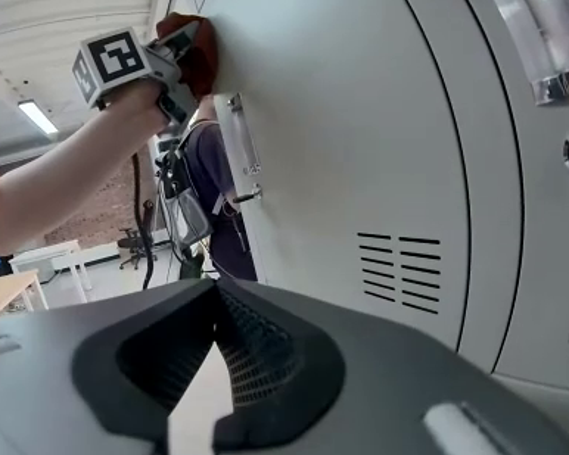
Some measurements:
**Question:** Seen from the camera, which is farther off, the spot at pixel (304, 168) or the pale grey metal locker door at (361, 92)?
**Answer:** spot at pixel (304, 168)

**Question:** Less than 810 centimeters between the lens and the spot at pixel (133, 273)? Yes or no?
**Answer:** Yes.

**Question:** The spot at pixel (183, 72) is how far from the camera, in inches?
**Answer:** 9.4

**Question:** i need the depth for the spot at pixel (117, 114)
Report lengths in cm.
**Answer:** 17.6

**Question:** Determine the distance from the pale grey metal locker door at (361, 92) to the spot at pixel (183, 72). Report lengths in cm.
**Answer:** 24.8

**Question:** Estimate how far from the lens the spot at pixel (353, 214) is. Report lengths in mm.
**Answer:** 201

